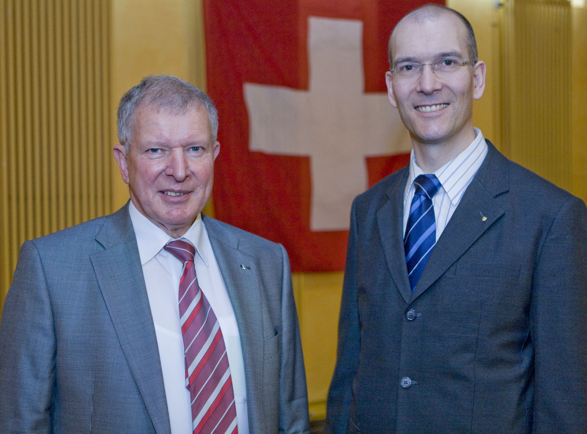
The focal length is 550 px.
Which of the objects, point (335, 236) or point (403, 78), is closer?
point (403, 78)

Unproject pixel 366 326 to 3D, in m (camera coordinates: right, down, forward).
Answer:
(0.20, 0.30, 1.50)

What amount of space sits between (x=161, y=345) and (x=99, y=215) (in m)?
1.87

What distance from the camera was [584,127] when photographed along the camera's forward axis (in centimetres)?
452

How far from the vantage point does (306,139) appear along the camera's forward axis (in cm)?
335

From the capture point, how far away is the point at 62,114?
2.98 m

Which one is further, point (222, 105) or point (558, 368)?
point (222, 105)

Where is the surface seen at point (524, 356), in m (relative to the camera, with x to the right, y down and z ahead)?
(0.55, 0.33, 1.32)

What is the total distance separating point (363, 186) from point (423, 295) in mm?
2200

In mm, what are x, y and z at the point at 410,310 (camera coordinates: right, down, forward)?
(292, 234, 1381)

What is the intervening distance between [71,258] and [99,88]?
1.96 metres

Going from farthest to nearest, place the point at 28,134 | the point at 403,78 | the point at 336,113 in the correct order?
1. the point at 336,113
2. the point at 28,134
3. the point at 403,78

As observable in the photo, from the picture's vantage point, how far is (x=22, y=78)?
290 cm

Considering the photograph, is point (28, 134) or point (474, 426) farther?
point (28, 134)

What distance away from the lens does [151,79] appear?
1401mm

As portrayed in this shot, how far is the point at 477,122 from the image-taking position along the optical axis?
416 centimetres

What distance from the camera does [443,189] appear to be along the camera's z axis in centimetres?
146

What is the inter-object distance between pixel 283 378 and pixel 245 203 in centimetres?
173

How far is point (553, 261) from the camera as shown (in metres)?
1.26

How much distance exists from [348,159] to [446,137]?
80.8 inches

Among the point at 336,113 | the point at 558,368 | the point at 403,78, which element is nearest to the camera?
the point at 558,368

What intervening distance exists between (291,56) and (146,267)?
2176 mm

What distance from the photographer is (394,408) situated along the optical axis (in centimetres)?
140
